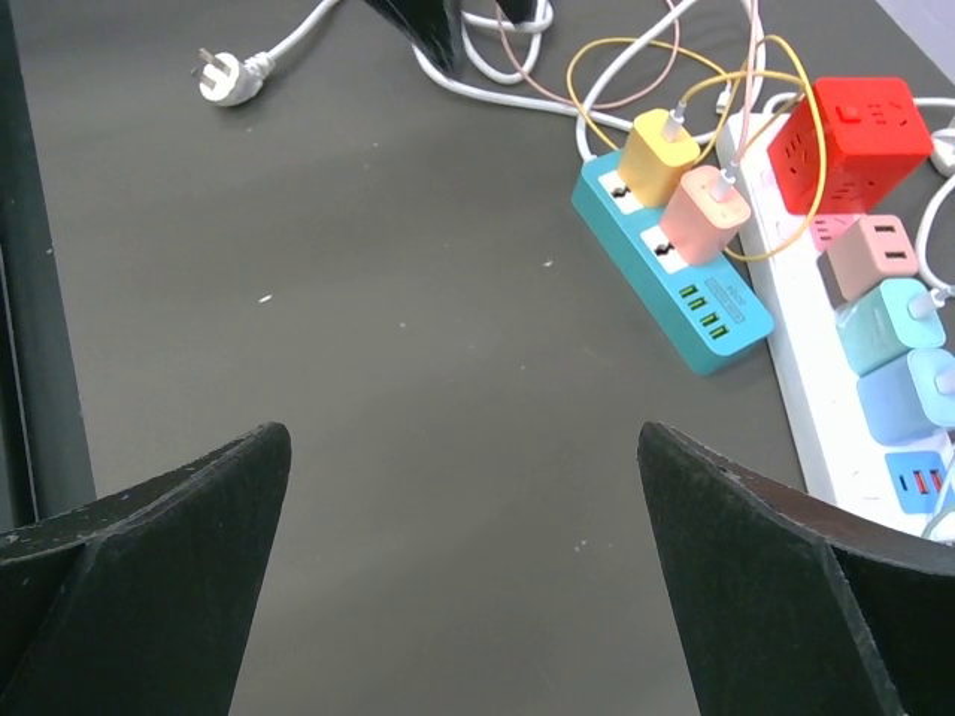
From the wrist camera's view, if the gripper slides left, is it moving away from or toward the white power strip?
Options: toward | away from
away from
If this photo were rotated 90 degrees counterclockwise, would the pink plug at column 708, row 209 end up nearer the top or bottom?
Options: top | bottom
top
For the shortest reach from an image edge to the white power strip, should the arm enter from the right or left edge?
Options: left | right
right
